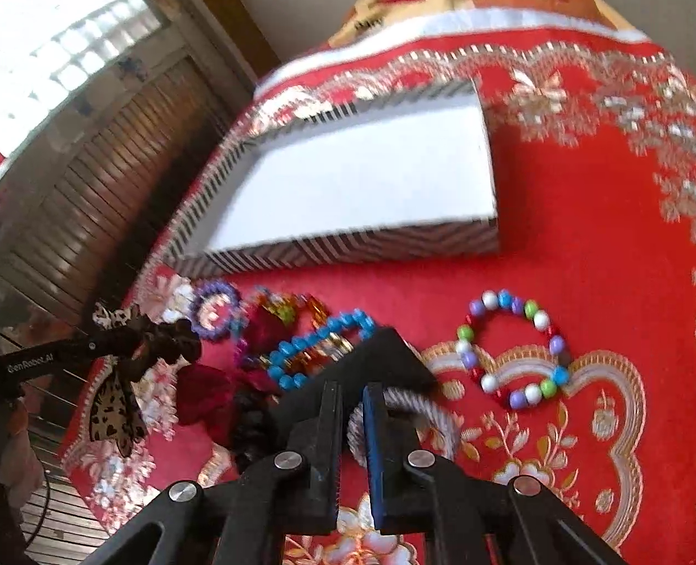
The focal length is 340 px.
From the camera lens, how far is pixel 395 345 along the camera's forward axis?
18.9cm

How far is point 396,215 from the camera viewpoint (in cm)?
27.8

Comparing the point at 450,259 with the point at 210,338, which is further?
the point at 210,338

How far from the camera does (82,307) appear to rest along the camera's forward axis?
45.5cm

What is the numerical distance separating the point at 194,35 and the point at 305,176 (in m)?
0.628

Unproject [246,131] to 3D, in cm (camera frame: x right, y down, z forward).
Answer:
(-17.9, -27.1, 54.5)

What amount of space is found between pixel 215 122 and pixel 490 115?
2.134 feet

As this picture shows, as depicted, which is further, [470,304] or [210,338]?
[210,338]

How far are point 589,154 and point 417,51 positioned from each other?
295 mm

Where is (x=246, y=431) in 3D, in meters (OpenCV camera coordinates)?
(-0.062, 0.090, 0.186)

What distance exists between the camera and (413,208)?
276 millimetres

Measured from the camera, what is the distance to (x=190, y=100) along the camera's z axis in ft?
2.095

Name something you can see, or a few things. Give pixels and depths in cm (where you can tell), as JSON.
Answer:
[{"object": "pale twisted ring", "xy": [419, 407]}, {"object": "red tablecloth", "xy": [588, 268], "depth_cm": 18.3}]

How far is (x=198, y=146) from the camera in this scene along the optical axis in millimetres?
679

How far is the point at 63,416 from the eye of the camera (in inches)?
15.02

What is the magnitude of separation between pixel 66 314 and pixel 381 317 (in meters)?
0.537

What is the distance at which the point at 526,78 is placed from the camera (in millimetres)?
329

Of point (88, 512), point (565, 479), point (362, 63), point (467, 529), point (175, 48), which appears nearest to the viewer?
point (467, 529)
